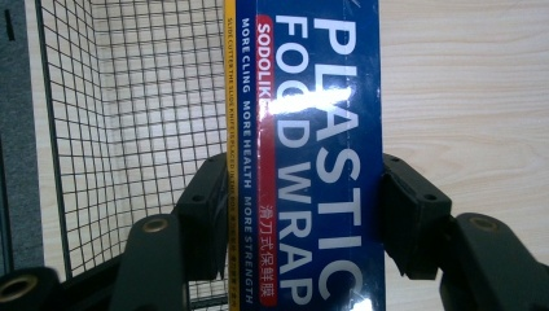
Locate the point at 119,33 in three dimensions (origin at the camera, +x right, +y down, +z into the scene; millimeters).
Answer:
(-148, -117, 266)

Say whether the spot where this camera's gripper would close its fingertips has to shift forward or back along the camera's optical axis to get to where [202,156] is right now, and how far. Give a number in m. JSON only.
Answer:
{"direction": "forward", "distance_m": 0.158}

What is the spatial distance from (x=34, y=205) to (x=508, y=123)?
1116 millimetres

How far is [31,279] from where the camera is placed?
0.055m

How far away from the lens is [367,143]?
0.284 feet

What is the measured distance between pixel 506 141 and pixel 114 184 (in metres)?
0.402

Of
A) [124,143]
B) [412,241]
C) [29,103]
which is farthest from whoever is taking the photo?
[29,103]

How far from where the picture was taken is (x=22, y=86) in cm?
82.7

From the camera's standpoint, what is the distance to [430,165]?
291 millimetres

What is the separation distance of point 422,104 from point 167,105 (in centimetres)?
25.7

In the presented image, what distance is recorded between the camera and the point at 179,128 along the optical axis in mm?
269

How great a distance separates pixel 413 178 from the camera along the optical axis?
0.272 feet

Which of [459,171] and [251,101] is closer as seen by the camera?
[251,101]

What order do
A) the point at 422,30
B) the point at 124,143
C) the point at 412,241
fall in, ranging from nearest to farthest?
1. the point at 412,241
2. the point at 124,143
3. the point at 422,30

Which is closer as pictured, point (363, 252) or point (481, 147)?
point (363, 252)

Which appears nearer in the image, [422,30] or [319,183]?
[319,183]

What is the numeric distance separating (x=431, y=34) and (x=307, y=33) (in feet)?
0.901

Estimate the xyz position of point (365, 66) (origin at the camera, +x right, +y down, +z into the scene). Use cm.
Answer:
(2.9, -2.8, 8.8)

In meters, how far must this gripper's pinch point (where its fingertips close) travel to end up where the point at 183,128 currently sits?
0.187

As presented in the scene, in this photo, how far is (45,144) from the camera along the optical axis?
259mm

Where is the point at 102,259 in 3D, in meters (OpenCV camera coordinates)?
(-0.161, 0.097, 0.261)

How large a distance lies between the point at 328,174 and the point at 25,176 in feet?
3.470

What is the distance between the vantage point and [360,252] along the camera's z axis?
0.085m

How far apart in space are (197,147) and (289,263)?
209 mm

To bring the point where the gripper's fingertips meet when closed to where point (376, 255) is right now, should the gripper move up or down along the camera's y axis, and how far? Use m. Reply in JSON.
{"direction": "down", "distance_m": 0.023}

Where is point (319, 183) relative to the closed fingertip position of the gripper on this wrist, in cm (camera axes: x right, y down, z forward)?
(0.4, 0.1, -3.0)

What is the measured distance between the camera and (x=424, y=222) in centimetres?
7.2
